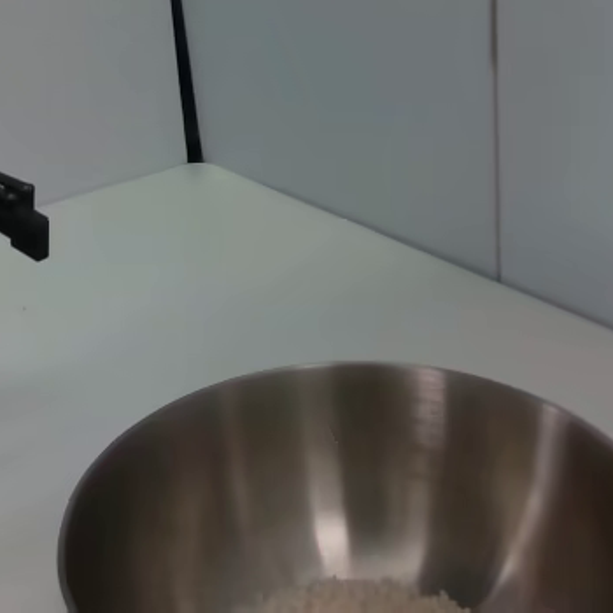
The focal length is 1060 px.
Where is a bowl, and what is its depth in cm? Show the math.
Location: (359, 457)
Endpoints: (370, 363), (370, 577)
Size in pixels = 577 − 363 = 214 px
Actual size ≈ 9.4 cm
Distance = focal length × actual size ÷ size in pixels = 1060 × 9.4 ÷ 214 = 46.6 cm
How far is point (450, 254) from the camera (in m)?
0.790
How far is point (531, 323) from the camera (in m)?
0.694
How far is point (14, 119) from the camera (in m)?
0.974
